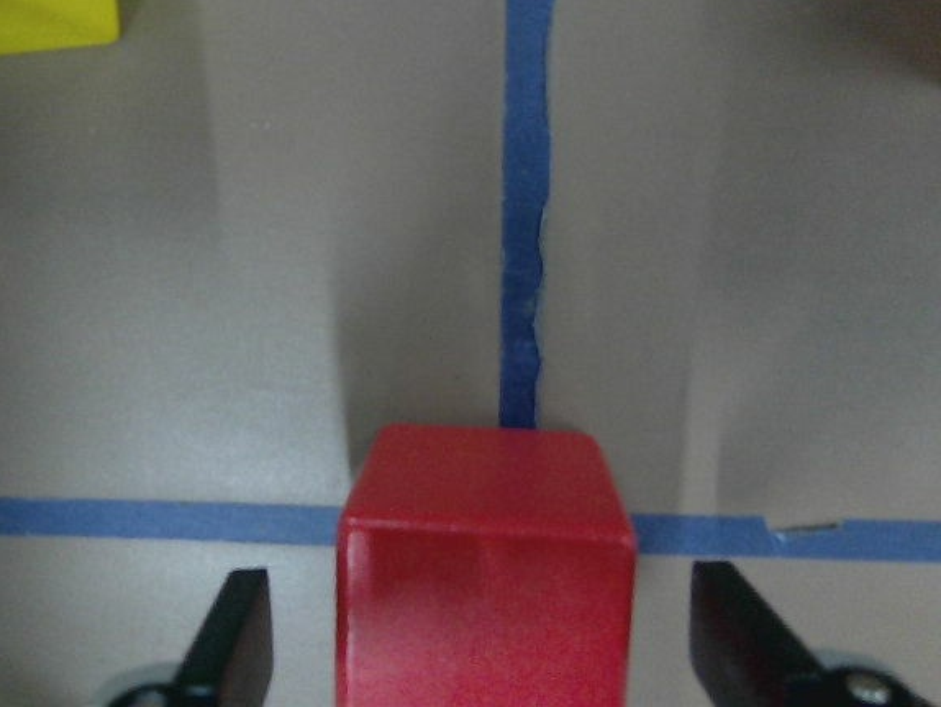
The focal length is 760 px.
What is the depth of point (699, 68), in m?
0.152
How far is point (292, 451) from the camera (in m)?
0.175
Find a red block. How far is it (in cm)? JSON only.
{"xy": [487, 547], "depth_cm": 12.4}
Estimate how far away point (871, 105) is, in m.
0.151
